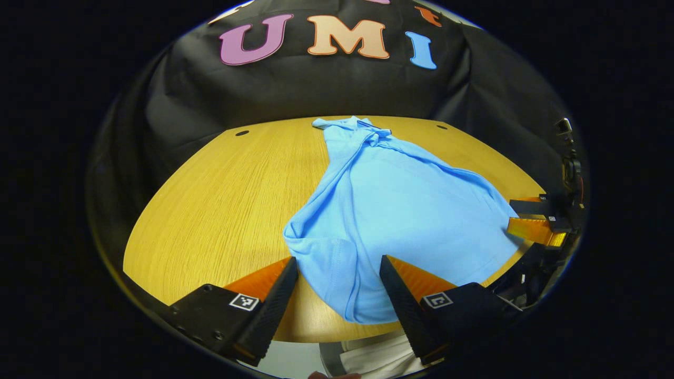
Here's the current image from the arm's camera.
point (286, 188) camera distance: 24 centimeters
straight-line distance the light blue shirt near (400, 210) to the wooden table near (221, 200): 26 centimeters
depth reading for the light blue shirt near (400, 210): 20 centimeters
